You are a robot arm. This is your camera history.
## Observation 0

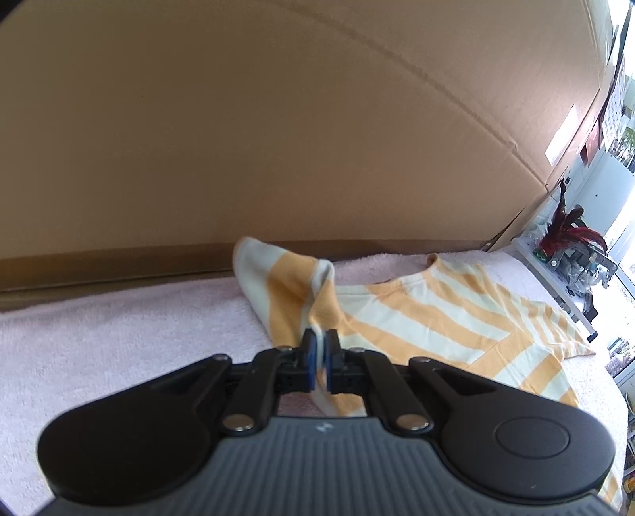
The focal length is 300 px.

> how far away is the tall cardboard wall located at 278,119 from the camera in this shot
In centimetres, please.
Approx. 13.3cm.
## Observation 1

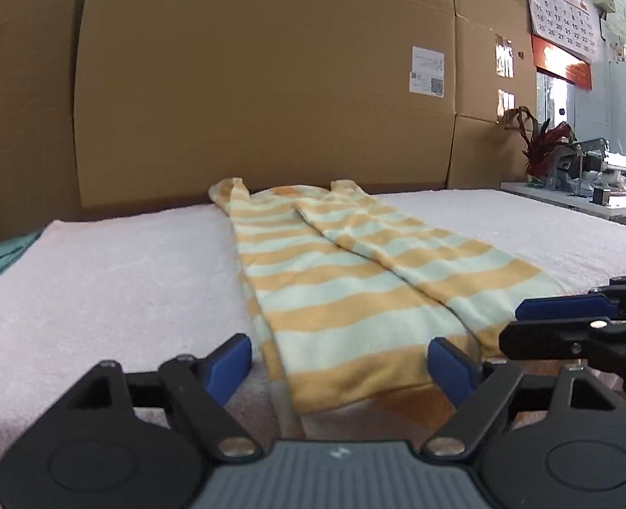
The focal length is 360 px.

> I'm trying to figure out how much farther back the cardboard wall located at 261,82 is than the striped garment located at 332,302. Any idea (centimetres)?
Approx. 30.2cm.
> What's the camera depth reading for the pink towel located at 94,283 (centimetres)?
Approx. 24.9cm.
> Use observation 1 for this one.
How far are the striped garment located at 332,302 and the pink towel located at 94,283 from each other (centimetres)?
Approx. 19.7cm.
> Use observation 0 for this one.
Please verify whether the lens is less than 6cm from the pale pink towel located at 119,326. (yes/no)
No.
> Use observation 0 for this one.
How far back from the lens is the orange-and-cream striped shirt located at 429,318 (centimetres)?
Approx. 23.0cm.
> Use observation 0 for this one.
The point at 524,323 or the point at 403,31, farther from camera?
The point at 524,323.
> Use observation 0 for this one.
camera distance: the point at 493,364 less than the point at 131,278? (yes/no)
No.
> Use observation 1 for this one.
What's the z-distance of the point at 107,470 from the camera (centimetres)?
Approx. 4.5cm.
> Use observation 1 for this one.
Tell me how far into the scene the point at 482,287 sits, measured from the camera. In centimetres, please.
Approx. 19.5cm.
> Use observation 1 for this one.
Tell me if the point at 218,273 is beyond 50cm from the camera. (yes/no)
No.
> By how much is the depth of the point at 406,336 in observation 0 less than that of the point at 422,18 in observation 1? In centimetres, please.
32.7cm.
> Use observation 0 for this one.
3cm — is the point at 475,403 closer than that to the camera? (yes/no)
No.
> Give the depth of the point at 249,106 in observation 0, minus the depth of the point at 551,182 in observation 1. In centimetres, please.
-52.6cm.
